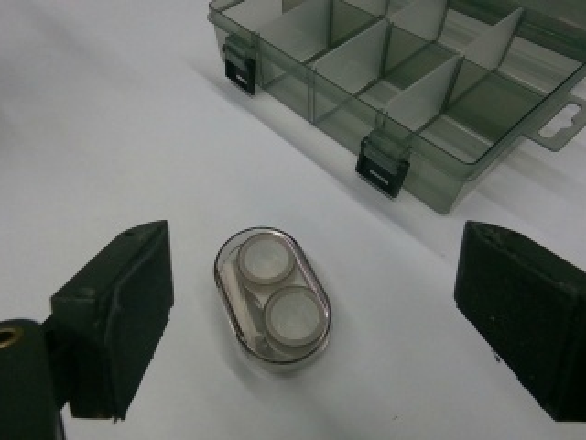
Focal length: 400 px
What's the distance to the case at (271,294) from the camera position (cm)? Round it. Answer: about 17 cm
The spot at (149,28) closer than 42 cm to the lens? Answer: yep
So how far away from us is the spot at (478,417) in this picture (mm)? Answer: about 155 mm
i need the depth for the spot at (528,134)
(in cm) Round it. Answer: about 19 cm
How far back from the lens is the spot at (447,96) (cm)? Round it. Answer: about 23 cm
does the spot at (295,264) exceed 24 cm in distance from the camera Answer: nope
